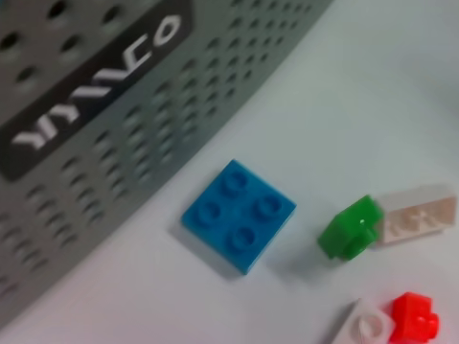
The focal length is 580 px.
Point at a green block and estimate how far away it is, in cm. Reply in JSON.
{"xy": [352, 227], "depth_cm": 19.9}
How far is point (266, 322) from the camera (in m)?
0.210
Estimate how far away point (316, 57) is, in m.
0.269
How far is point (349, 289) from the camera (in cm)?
22.0
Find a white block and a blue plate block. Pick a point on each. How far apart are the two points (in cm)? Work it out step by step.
White block: pixel (419, 213), depth ~ 22.7 cm
Blue plate block: pixel (238, 215), depth ~ 21.7 cm
Gap in the image plane ~ 6.9 cm
Depth gap = 22.7 - 21.7 = 1.0 cm
Total distance = sqrt(gap in the image plane**2 + depth gap**2) = sqrt(6.9**2 + 1.0**2) = 7.0 cm
